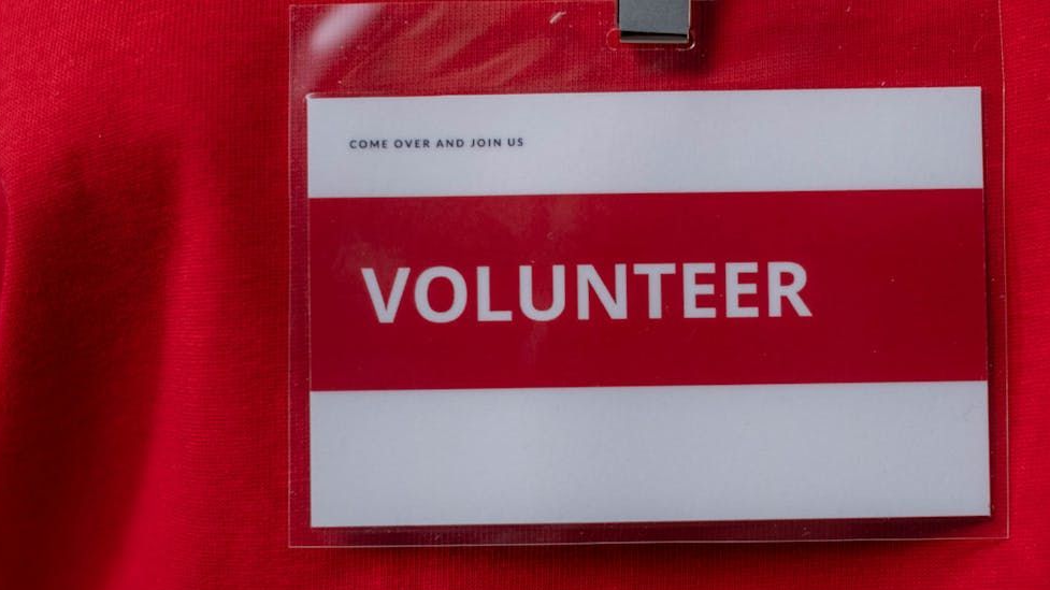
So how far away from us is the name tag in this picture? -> Looking through the camera, the name tag is about 22.6 cm away.
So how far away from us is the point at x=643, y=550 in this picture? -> Looking through the camera, the point at x=643, y=550 is about 23.2 cm away.
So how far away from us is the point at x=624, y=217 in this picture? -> Looking through the camera, the point at x=624, y=217 is about 22.7 cm away.
